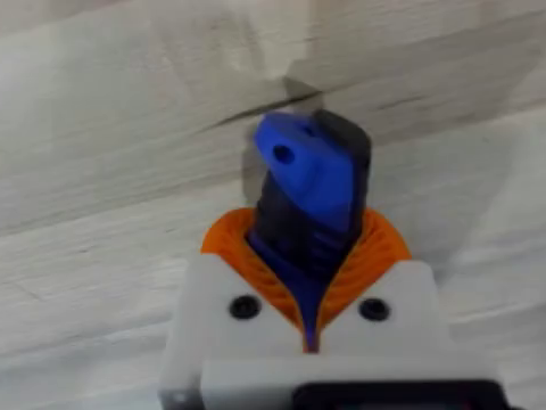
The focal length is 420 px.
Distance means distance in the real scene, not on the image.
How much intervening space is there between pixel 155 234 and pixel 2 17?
0.390ft

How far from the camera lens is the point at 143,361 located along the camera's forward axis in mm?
288

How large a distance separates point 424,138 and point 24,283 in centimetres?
24.0

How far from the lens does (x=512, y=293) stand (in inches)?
9.86

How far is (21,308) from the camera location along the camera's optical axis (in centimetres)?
26.5

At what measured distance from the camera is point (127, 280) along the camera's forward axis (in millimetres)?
252

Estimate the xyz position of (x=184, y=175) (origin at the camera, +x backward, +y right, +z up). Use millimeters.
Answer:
(-215, -45, 15)

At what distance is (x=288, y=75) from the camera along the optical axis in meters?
0.186

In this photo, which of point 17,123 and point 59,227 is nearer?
point 17,123

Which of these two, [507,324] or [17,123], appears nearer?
[17,123]

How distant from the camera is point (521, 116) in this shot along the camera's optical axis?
0.630 feet

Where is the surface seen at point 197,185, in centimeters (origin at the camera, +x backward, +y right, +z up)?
(-21.7, -3.9, 1.0)

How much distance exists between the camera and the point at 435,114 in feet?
0.633

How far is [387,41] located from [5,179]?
19.8 cm

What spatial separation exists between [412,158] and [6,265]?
234 mm

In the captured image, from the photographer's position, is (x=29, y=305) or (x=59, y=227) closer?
(x=59, y=227)

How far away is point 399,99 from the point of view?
19.0cm
